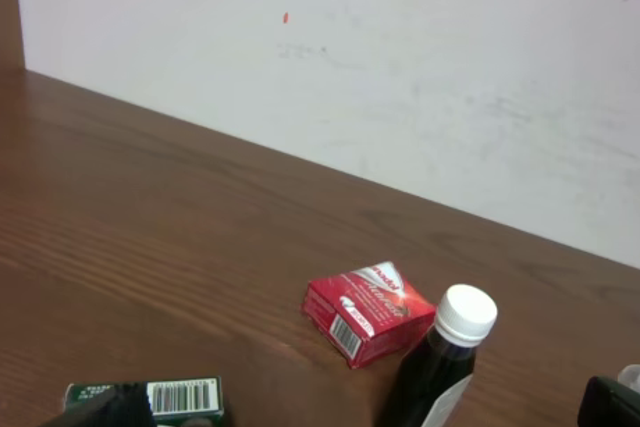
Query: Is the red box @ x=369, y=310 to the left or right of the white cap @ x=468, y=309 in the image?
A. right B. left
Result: B
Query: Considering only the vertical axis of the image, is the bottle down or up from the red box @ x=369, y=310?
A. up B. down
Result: B
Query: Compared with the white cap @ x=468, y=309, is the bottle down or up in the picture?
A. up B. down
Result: B
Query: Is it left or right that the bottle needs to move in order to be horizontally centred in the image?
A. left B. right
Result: A
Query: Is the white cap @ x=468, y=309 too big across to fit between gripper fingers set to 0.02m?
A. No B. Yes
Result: B
